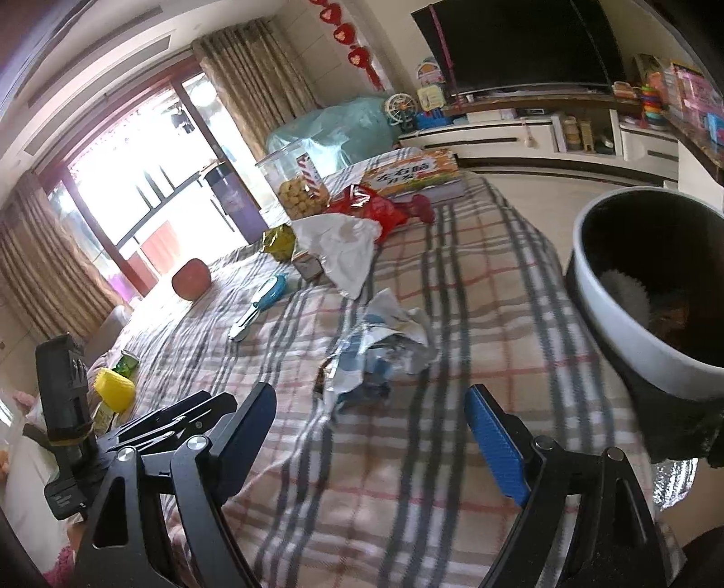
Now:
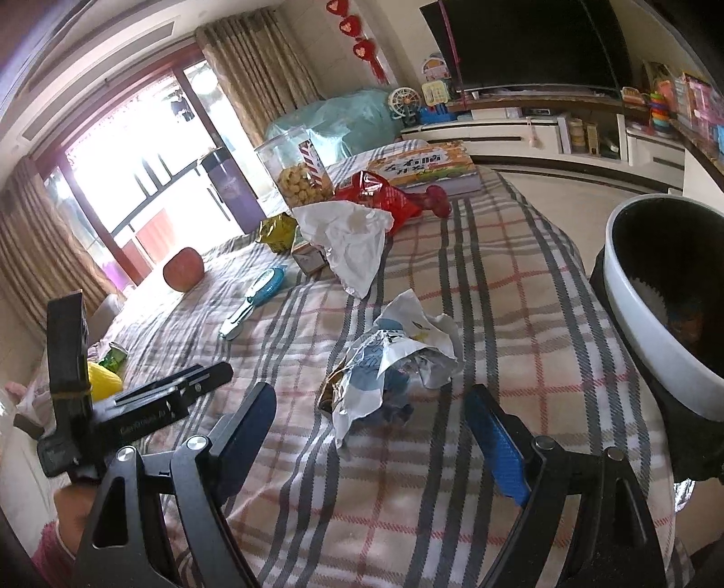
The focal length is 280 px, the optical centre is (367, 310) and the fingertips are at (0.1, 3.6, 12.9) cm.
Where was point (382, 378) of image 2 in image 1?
[362, 359]
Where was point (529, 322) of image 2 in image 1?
[499, 313]
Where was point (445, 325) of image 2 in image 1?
[418, 317]
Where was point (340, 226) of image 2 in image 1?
[333, 236]
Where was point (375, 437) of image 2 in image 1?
[362, 414]
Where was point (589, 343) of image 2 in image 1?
[552, 329]
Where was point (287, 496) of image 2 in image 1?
[287, 471]
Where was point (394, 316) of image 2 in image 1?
[377, 312]
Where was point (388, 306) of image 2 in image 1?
[371, 303]
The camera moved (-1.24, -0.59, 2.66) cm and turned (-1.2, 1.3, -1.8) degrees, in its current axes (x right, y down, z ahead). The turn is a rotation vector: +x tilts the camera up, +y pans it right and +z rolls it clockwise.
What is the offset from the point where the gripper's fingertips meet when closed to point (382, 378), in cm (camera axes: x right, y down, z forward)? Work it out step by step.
Same point in image 1: (362, 359)
Lens distortion: small
With the camera's turn undone = (362, 359) rotated by (1.2, -1.3, 1.8) degrees = (354, 353)
Disparity in x = 354 - 382 = -28 px
Pixels from centre = 354 - 367 = -13 px
Depth = (focal length * move right - pixels from centre * move ahead) / disparity = (280 * (-1.24) - (-13) * 2.66) / (-28) = (-347.2 - (-34.58)) / (-28) = -312.62 / (-28) = 11.2 cm
Right of the camera = (x - centre x) * depth / focal length = (382 - 367) * 11.2 / 280 = 0.6 cm
Down from the camera = (y - centre y) * depth / focal length = (378 - 310) * 11.2 / 280 = 2.7 cm
Offset = (right, down, depth) - fingertips = (0.6, 2.7, 11.2) - (0.1, 3.6, 12.9) = (0.5, -0.9, -1.7) cm
Is that point where the fingertips would close? maybe
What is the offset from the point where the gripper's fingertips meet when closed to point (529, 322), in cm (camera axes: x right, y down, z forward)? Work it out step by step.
Same point in image 1: (499, 313)
Lens distortion: too large to triangulate
Estimated depth: about 14.4 cm
Right of the camera: about 9.5 cm
Down from the camera: about 0.7 cm
Offset = (right, down, depth) - fingertips = (9.5, 0.7, 14.4) - (0.1, 3.6, 12.9) = (9.4, -2.9, 1.5) cm
Is that point where the fingertips would close? no
